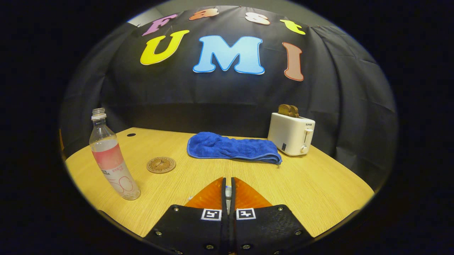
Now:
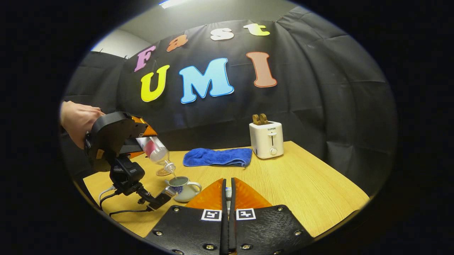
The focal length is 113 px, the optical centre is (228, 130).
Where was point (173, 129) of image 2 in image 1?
[172, 102]
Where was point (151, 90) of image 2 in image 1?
[156, 52]
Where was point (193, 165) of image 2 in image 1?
[205, 156]
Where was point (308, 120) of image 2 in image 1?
[321, 123]
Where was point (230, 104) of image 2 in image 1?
[254, 87]
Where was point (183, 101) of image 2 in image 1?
[195, 69]
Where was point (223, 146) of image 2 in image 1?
[234, 133]
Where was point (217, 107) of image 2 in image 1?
[238, 86]
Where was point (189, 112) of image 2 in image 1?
[201, 84]
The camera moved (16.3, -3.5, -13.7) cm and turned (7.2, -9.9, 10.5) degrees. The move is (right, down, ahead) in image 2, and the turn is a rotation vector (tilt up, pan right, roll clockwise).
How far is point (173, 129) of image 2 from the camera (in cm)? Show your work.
Match in image 1: (172, 102)
Lens distortion: too large to triangulate
Estimated depth ~ 70.7 cm
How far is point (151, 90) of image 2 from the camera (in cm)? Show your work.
Match in image 1: (156, 52)
Lens distortion: too large to triangulate
Estimated depth ~ 66.9 cm
